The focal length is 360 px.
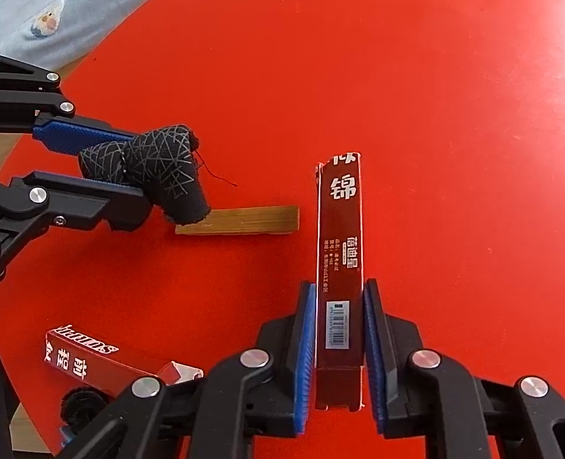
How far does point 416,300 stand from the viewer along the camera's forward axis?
134mm

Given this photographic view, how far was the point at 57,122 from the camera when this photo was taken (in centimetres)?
13.3

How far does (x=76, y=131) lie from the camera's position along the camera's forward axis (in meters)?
0.138

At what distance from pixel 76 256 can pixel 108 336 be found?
54 millimetres

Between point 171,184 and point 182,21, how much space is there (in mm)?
189

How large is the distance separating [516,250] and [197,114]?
0.182 metres

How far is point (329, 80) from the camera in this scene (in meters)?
0.183

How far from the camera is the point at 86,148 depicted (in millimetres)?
145

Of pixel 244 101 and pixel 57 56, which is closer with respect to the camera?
pixel 244 101

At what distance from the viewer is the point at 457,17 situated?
0.182 meters

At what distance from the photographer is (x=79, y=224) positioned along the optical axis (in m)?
0.123

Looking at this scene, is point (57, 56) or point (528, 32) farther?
point (57, 56)

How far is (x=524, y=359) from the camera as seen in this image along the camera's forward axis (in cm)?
11.3

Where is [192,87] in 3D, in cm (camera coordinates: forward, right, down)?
(20.7, -5.9, -8.7)

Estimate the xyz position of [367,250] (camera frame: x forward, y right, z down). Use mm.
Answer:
(146, 36, 9)

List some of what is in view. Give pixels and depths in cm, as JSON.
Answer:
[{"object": "smaller red carton", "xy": [90, 359], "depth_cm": 14.3}, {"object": "flat wooden stick", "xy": [240, 222], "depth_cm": 15.9}, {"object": "long dark red box", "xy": [341, 234], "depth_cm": 12.4}]

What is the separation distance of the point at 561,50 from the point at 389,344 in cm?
22.1

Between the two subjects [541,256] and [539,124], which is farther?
[539,124]
